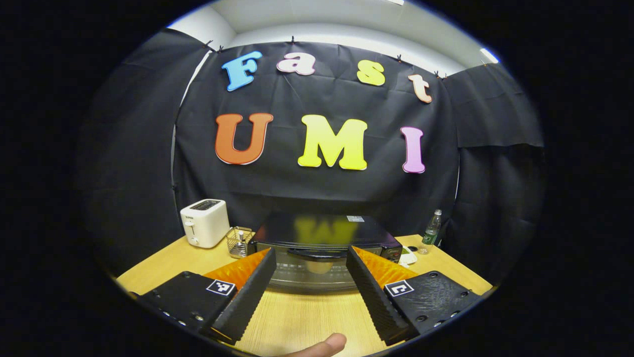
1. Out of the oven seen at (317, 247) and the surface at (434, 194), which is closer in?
the oven seen at (317, 247)
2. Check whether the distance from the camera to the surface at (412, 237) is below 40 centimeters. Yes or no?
no
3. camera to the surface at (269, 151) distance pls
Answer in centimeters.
69.3 centimeters
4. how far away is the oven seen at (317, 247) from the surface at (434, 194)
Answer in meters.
0.859 meters
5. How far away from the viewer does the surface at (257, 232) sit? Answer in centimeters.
29.5 centimeters
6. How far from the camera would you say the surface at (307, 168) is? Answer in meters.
0.709 meters
